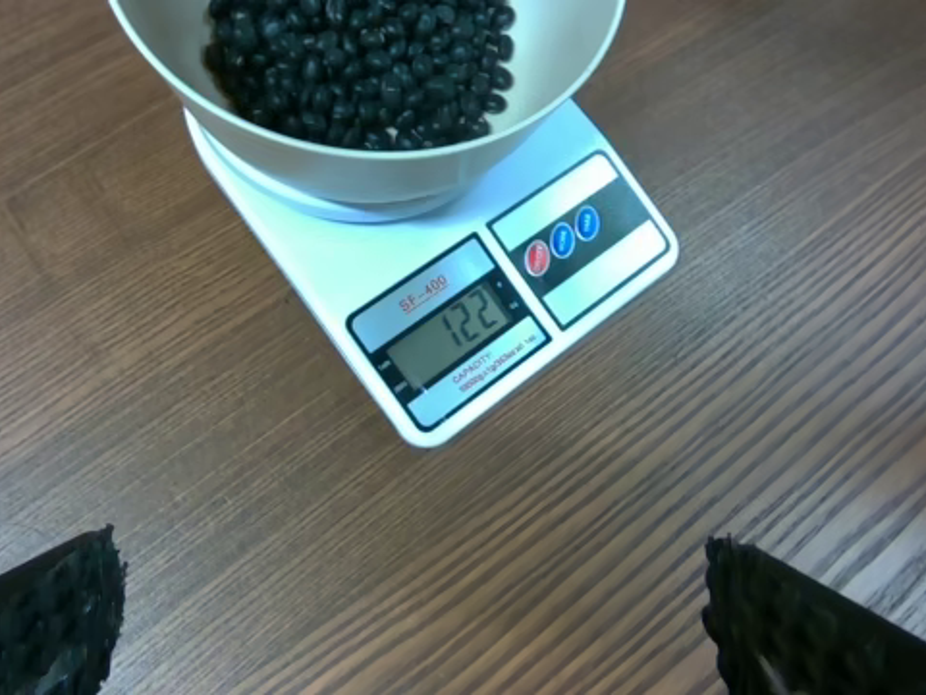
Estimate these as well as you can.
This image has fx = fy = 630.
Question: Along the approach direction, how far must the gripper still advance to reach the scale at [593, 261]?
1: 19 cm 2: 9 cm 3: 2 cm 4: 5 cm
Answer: 1

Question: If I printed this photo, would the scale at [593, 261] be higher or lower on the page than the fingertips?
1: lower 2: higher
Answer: 2

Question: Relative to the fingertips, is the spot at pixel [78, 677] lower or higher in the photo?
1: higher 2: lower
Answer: 2

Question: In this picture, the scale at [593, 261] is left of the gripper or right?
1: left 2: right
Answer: 2

